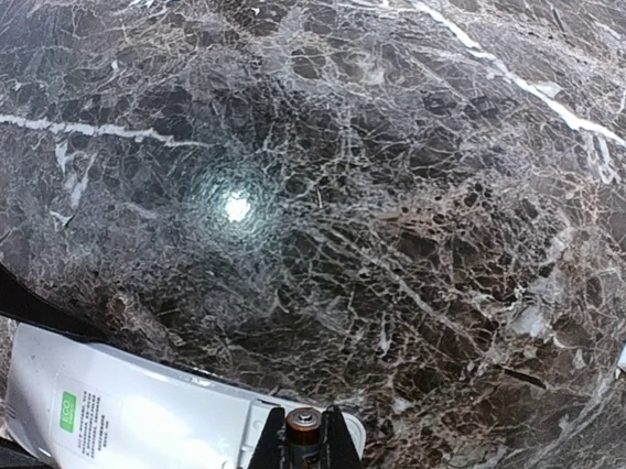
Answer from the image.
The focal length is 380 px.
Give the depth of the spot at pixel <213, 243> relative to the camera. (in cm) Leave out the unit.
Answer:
13.5
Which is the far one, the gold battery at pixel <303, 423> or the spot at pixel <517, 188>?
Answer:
spot at pixel <517, 188>
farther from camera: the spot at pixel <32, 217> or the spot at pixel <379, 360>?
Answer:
spot at pixel <32, 217>
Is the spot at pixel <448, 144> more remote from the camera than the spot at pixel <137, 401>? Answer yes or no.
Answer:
Yes
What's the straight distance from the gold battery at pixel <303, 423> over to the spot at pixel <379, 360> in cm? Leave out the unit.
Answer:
4.0
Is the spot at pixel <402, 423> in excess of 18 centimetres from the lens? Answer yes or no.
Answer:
No
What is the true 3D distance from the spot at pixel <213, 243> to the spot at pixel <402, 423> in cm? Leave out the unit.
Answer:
9.1
